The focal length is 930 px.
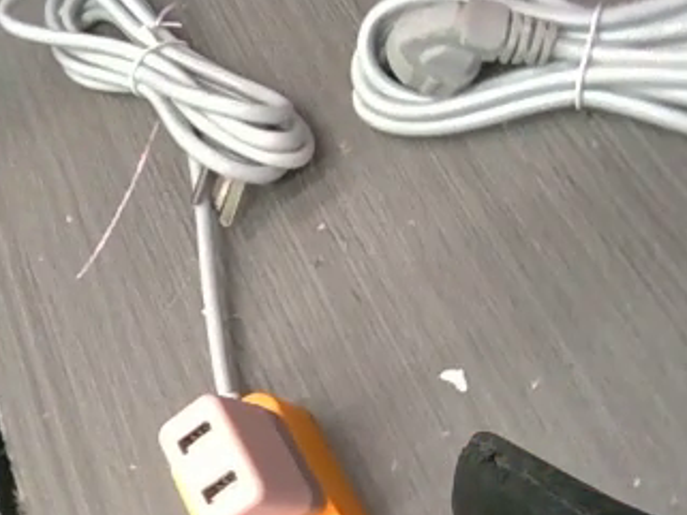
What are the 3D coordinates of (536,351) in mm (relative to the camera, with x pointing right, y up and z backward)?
(64, -33, -329)

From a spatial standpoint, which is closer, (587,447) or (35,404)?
(587,447)

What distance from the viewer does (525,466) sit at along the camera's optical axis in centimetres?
12.6

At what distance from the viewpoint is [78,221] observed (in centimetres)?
42.1

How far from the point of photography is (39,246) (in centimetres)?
42.5

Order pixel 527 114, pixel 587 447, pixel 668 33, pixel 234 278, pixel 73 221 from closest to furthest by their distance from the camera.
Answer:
1. pixel 587 447
2. pixel 668 33
3. pixel 527 114
4. pixel 234 278
5. pixel 73 221

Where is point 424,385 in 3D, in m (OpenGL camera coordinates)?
(0.028, -0.046, -0.338)

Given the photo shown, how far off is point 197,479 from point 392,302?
0.11 metres

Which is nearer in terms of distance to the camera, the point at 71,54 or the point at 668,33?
the point at 668,33

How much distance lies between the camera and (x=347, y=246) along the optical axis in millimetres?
367

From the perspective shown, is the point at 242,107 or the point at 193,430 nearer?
the point at 193,430

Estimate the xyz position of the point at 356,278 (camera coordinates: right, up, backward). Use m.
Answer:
(0.004, -0.009, -0.361)

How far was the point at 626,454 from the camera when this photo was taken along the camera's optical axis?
1.010ft

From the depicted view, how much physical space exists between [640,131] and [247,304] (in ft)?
0.51

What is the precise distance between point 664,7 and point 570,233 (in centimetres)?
8.0

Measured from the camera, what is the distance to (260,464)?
27.4cm

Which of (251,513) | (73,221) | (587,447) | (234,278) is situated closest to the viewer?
(251,513)

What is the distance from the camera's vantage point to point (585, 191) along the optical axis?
13.44 inches

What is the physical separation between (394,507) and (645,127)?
15.7cm

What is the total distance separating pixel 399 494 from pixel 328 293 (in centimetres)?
8.2

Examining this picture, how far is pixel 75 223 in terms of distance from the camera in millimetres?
421

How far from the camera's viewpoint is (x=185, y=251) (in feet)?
1.29

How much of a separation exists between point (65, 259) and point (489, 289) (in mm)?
194
